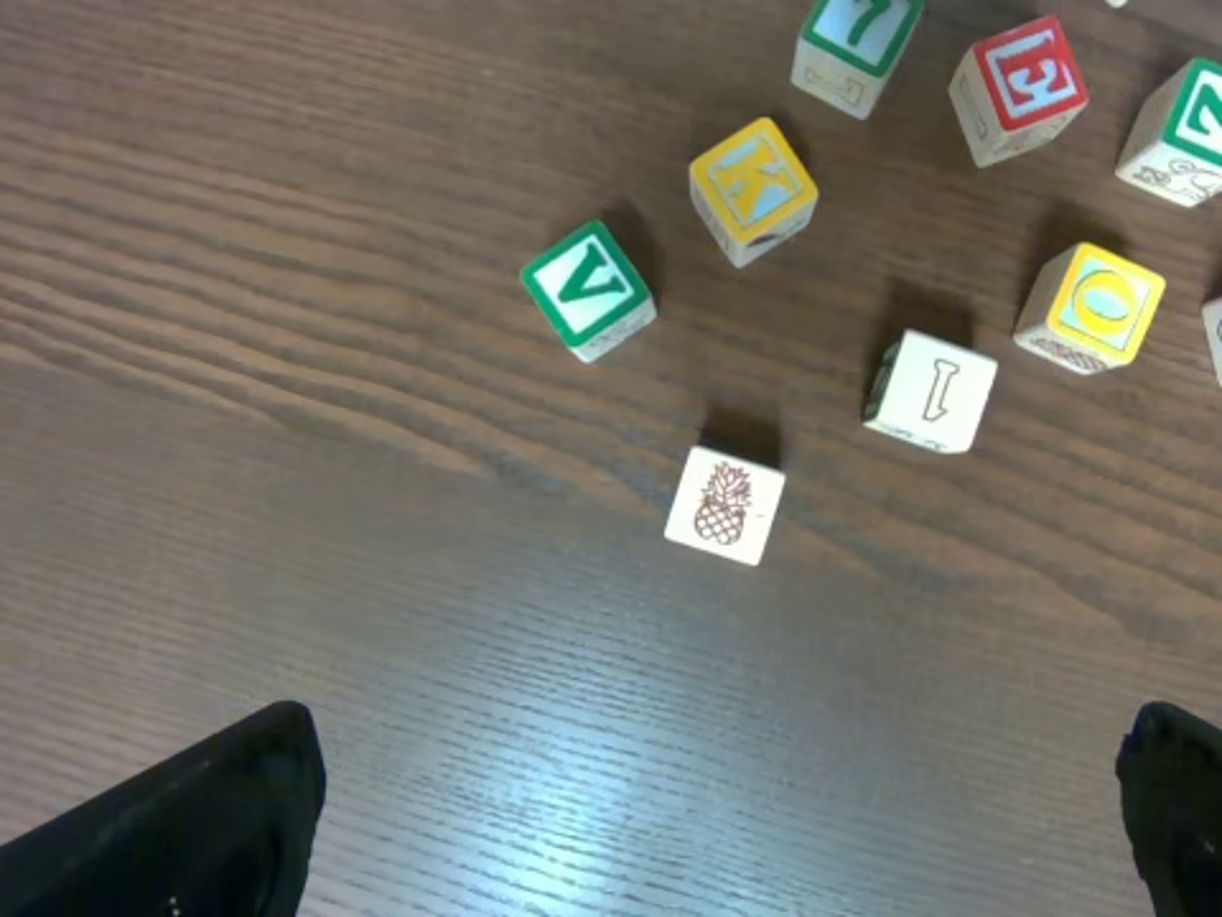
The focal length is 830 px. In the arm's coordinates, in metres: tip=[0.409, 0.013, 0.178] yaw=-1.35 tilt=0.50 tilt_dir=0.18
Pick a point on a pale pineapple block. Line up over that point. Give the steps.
Pale pineapple block: pixel (729, 500)
Going straight down, the gripper lands at: (699, 584)
Error right in the picture ≈ 0.008 m
Error up in the picture ≈ 0.028 m
Picture right, in the arm's axes = (cos(yaw), sin(yaw)) = (cos(-1.35), sin(-1.35)) = (0.219, -0.976)
Picture up, in the arm's axes = (-sin(yaw), cos(yaw)) = (0.976, 0.219)
Move = error right × picture right + error up × picture up = 0.008 × (0.219, -0.976) + 0.028 × (0.976, 0.219) = (0.029, -0.002) m
Target = tip + move = (0.409, 0.013) + (0.029, -0.002) = (0.438, 0.011) m
Length of the move = √(0.029² + (-0.002)²) = 0.029 m
Already lined up (within 0.02 m)? 0.029 ≥ 0.02, so no
